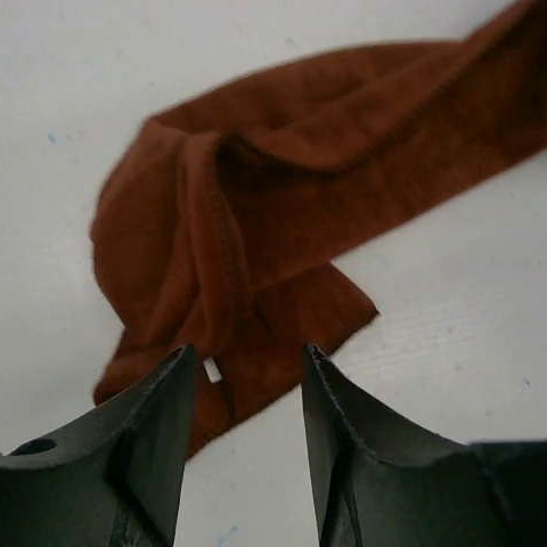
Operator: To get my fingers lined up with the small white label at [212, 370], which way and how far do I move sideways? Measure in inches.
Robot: It comes to 1.1 in left.
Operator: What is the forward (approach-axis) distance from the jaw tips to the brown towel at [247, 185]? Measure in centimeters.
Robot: Looks like 12.4 cm.
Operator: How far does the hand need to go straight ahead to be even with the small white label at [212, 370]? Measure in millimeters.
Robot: Approx. 55 mm.
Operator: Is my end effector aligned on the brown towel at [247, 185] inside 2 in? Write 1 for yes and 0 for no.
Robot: 1
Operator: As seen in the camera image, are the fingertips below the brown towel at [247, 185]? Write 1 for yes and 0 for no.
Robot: 1.
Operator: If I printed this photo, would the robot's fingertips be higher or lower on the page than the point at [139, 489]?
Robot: The robot's fingertips are higher in the photo.
